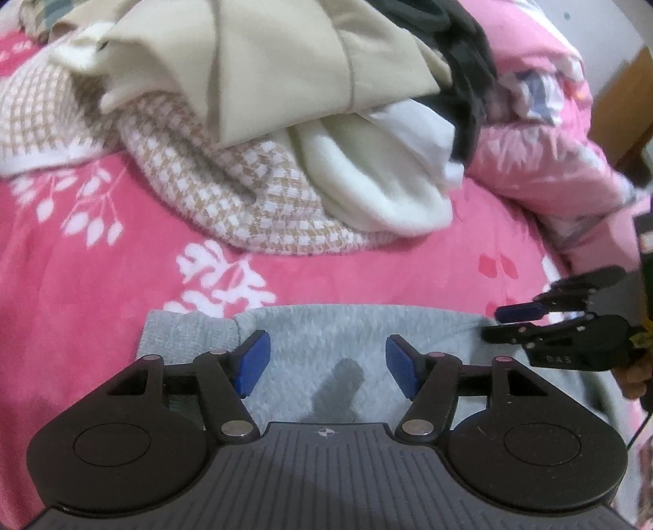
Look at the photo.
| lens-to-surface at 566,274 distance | 55.8 cm |
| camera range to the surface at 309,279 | 22.9 cm |
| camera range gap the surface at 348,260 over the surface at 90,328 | 13.4 cm |
